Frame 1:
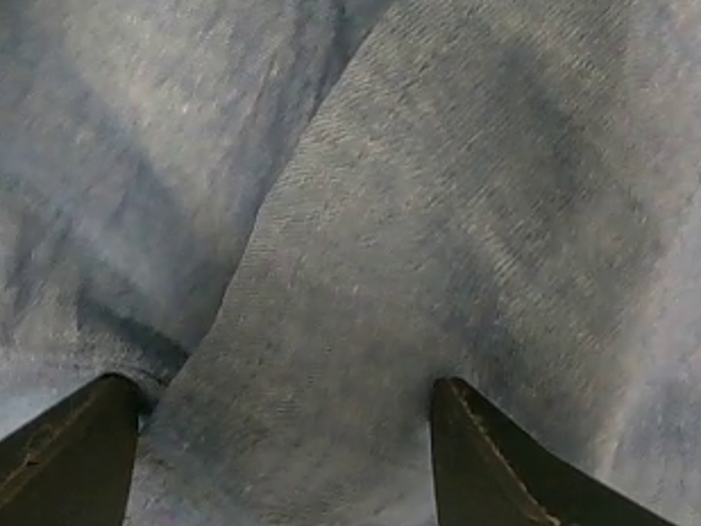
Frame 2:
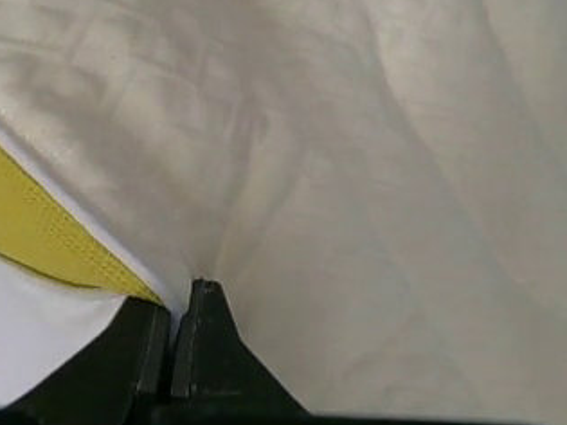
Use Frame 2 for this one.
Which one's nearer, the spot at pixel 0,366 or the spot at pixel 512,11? Comparing the spot at pixel 0,366 and the spot at pixel 512,11, the smaller distance from the camera belongs to the spot at pixel 512,11.
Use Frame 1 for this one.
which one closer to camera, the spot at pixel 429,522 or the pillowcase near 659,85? Weighing the spot at pixel 429,522 against the pillowcase near 659,85 for camera distance, the nearer is the pillowcase near 659,85.
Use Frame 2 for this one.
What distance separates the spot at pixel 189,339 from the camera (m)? The distance between the lens and the spot at pixel 189,339 is 0.104 m.
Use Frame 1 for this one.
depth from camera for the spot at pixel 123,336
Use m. The estimated depth of the spot at pixel 123,336 from the camera is 0.145 m.
